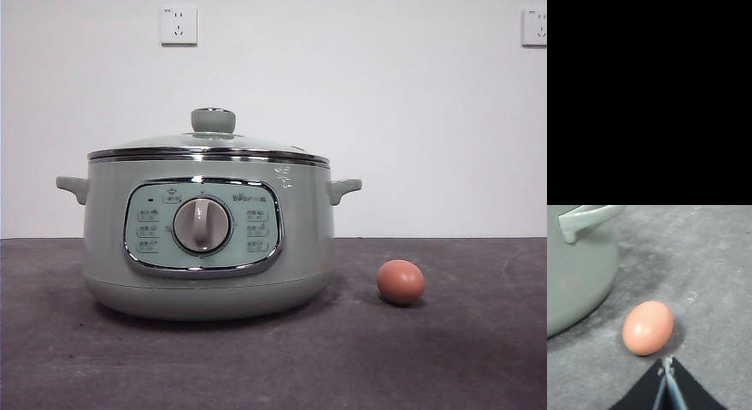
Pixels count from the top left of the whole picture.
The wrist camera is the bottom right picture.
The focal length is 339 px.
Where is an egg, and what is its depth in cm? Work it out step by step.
Location: (647, 327)
Edge pixels: (627, 348), (668, 307)
Span in the image = √((668 − 627)² + (348 − 307)²) = 58 px
Actual span ≈ 5.3 cm
Depth = focal length × actual span / span in the image = 339 × 5.3 / 58 = 31.0 cm
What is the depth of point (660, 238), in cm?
51.6
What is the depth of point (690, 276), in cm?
41.9
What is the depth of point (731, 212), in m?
0.577
